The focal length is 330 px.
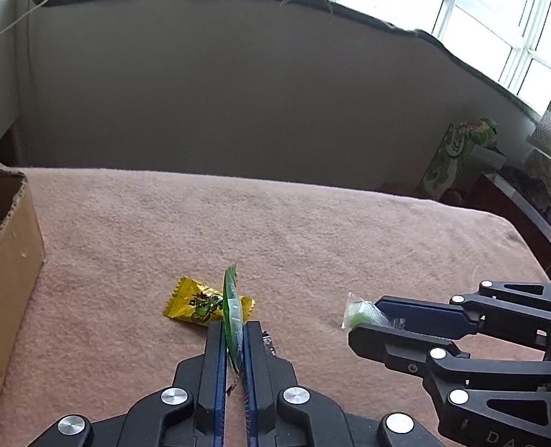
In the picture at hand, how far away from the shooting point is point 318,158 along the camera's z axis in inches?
33.00

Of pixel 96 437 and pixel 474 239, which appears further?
pixel 474 239

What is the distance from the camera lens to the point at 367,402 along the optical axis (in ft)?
0.573

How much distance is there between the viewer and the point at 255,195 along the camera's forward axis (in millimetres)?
295

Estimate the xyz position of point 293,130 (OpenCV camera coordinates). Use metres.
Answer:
(0.046, -0.219, 0.766)

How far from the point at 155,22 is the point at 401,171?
76.7 centimetres

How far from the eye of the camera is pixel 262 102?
698mm

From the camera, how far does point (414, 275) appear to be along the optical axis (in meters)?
0.277

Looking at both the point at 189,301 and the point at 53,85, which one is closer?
the point at 189,301

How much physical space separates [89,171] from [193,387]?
248 mm

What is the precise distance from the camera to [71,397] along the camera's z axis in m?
0.127

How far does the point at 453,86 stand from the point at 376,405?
0.894m

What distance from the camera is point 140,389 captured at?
0.473 feet

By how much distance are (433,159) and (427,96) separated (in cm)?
22.4

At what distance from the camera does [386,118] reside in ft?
2.646

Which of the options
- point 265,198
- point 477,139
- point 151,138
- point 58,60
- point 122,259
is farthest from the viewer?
point 477,139

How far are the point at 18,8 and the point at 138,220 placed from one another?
596 millimetres

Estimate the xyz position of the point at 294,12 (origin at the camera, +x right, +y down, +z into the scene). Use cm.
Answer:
(5.2, -42.9, 57.8)

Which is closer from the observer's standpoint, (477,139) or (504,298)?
(504,298)

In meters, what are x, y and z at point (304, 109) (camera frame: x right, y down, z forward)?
(0.071, -0.261, 0.736)

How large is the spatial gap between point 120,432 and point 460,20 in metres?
2.058

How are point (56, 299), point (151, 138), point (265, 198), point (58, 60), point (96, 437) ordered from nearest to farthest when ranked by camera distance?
point (96, 437) → point (56, 299) → point (265, 198) → point (58, 60) → point (151, 138)

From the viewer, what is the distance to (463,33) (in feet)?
4.679
